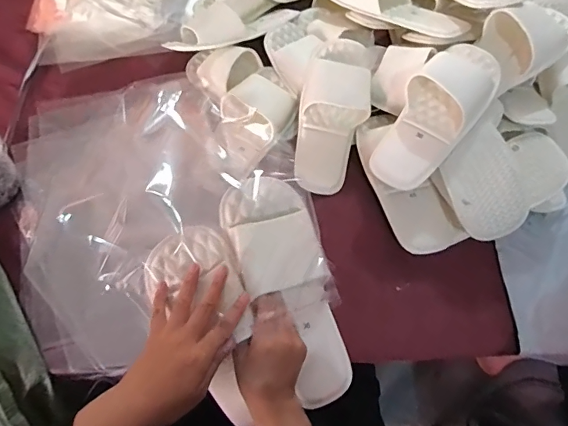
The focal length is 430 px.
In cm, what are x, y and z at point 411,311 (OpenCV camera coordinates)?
(16.8, 12.9, 56.9)

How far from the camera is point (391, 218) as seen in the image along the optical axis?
59.9cm

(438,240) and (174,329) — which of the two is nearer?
(174,329)

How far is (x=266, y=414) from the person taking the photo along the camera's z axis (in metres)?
0.424

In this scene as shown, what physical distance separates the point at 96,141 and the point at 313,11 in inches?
16.76

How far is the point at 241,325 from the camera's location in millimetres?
442

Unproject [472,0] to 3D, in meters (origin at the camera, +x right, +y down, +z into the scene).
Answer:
(0.283, -0.319, 0.655)

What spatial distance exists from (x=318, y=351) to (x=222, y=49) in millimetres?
481

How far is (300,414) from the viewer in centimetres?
44.4

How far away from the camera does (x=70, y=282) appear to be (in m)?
0.546

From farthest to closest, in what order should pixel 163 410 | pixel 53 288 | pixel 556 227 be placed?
1. pixel 556 227
2. pixel 53 288
3. pixel 163 410

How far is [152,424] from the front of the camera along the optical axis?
39.2 centimetres

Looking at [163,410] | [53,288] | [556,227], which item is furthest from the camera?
[556,227]

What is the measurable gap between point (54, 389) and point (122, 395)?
187mm

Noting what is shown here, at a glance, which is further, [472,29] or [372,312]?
[472,29]

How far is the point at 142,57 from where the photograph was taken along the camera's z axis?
0.750 metres

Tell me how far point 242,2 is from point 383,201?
0.433 meters

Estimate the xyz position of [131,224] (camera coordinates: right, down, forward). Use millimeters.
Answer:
(-194, 15, 553)

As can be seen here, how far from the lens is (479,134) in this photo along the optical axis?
579 millimetres

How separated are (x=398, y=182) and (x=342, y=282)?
15.3 cm

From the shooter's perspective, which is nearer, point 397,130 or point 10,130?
point 397,130

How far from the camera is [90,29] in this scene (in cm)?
76.6

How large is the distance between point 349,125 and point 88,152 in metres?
0.379
